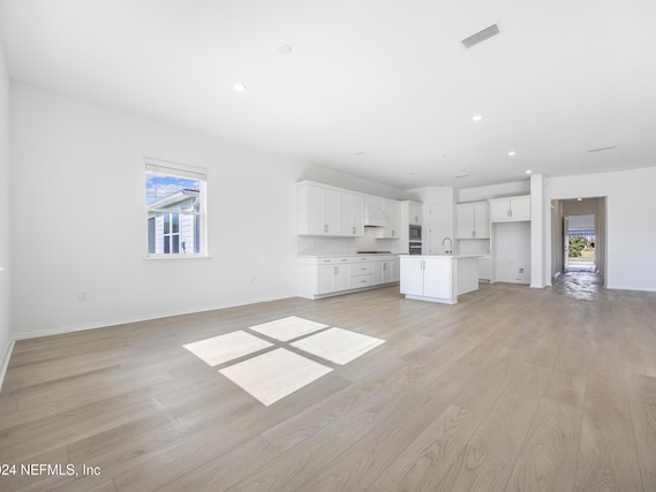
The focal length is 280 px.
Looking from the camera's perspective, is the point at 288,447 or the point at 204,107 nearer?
the point at 288,447

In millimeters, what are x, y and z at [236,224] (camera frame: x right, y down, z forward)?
(-1550, -380, 4982)

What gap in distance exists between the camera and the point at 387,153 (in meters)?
5.53

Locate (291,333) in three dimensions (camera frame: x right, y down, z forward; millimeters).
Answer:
(-418, 1021, 3335)

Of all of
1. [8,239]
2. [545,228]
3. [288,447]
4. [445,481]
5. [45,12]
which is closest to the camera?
[445,481]

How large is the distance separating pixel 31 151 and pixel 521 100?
5.72 m

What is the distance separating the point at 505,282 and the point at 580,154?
3.70 metres

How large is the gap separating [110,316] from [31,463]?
2.72m

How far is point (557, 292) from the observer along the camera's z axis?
606 centimetres

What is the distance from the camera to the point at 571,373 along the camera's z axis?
2.14m

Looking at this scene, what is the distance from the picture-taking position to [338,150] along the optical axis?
534 centimetres

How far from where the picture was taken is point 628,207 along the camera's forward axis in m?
6.22

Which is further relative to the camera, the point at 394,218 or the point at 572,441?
the point at 394,218

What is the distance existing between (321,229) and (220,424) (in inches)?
179

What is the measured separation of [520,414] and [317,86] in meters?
3.46

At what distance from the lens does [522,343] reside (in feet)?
9.30

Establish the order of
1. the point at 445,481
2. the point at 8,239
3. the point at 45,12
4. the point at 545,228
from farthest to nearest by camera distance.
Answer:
1. the point at 545,228
2. the point at 8,239
3. the point at 45,12
4. the point at 445,481

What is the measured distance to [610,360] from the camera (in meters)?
2.37

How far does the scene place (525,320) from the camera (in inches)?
146

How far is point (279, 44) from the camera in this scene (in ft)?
8.33

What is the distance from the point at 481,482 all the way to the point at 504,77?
11.4ft

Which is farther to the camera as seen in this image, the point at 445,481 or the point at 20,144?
the point at 20,144

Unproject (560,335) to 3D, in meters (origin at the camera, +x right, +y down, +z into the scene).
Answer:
(2.65, 1.02, 3.06)
